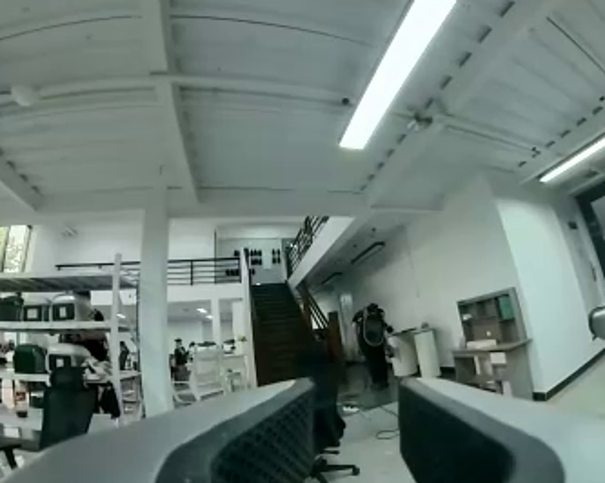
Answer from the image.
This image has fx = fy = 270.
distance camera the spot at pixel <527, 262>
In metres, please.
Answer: 2.523 metres
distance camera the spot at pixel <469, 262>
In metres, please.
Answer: 3.163 metres
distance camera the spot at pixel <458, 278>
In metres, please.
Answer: 3.350 metres
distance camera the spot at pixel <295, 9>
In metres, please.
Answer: 1.324 metres
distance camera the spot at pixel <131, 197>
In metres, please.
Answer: 2.873 metres
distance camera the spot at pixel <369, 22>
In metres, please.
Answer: 1.389 metres
